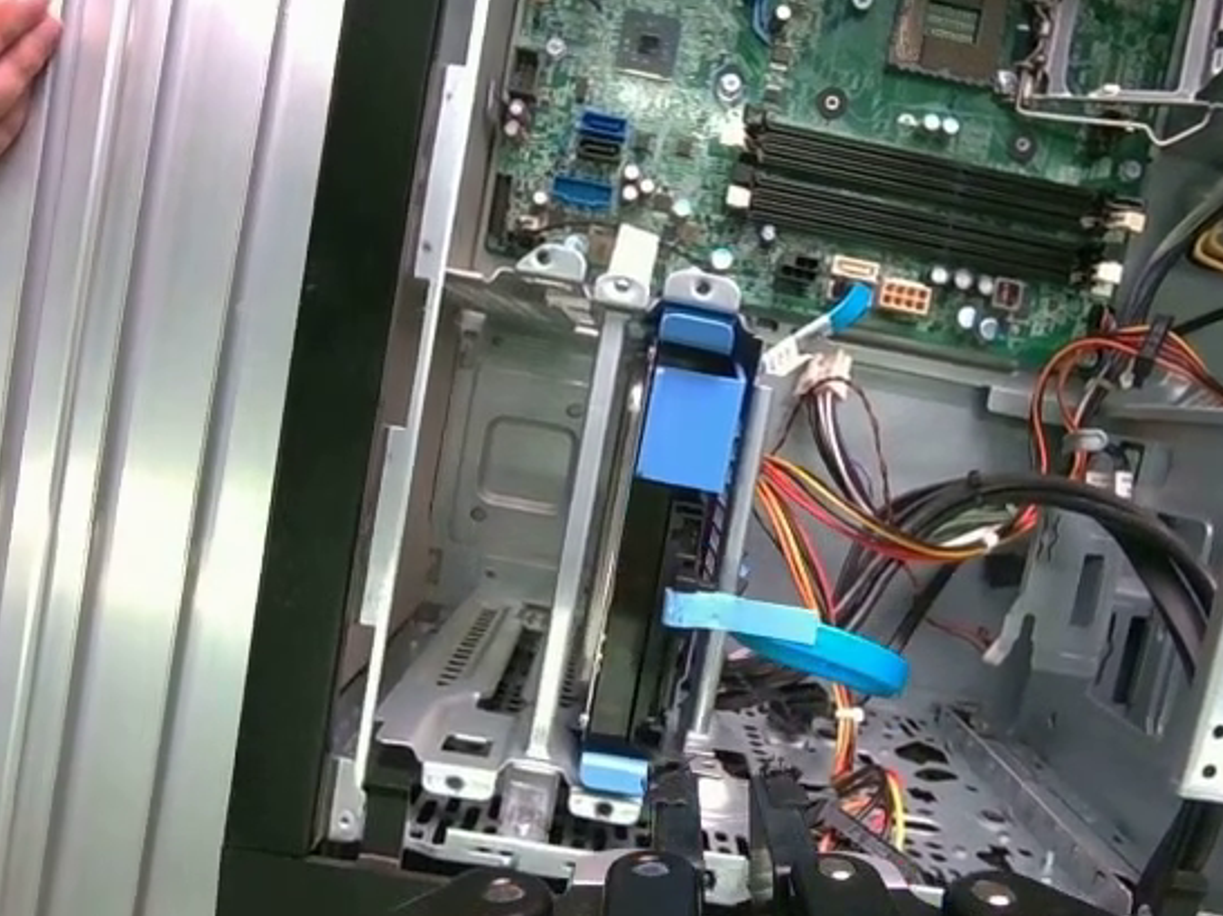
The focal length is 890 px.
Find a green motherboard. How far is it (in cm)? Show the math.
Pixel: (778, 97)
Endpoints: (510, 60), (1146, 153)
Span in pixels = sqrt((1146 - 510)**2 + (153 - 60)**2) = 643 px
True span ~ 24.8 cm
Depth = focal length * true span / span in pixels = 890 * 24.8 / 643 = 34.3 cm
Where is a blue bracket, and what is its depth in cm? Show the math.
Pixel: (787, 634)
Endpoints: (666, 593), (905, 676)
Span in pixels = sqrt((905 - 666)**2 + (676 - 593)**2) = 253 px
True span ~ 6.1 cm
Depth = focal length * true span / span in pixels = 890 * 6.1 / 253 = 21.5 cm
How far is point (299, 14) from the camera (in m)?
0.347
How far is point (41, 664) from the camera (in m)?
0.366
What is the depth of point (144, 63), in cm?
34.5
